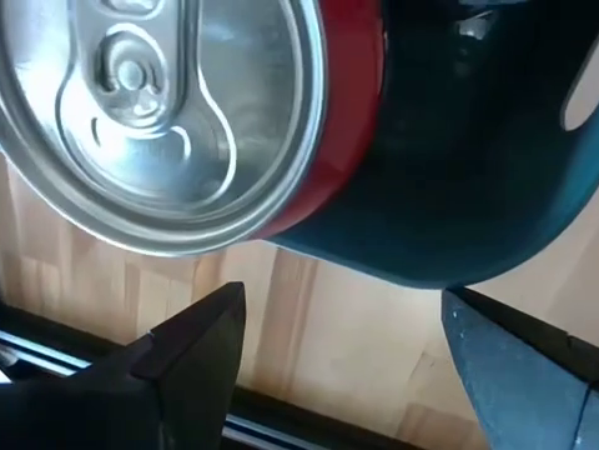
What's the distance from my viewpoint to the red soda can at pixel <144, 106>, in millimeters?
77 mm
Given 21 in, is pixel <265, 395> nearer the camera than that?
Yes
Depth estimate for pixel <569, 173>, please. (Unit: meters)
0.087 m
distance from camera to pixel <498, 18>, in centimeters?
13.4 cm
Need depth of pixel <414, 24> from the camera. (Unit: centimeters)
14.0 cm
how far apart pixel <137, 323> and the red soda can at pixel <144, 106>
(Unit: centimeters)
21.0 cm
